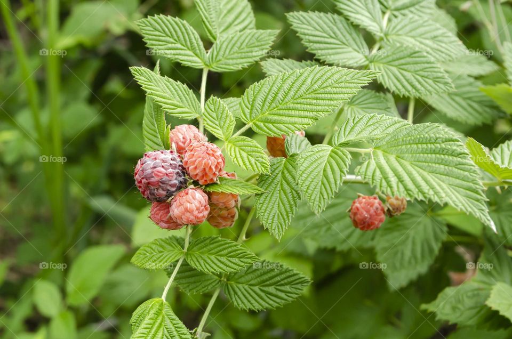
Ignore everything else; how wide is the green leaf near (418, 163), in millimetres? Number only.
24
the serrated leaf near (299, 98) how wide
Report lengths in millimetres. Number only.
17
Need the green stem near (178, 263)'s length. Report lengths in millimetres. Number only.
25
